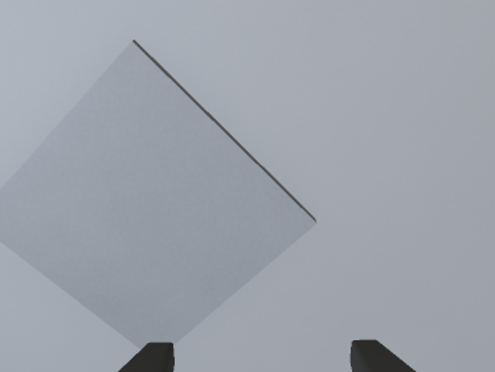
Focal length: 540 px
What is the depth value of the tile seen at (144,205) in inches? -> 4.7
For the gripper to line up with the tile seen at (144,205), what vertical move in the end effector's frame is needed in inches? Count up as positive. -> 1.1
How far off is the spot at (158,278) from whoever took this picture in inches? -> 5.0
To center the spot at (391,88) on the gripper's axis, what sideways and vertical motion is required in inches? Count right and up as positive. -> 1.1, 2.1
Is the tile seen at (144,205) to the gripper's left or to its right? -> left
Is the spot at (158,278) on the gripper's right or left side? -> left
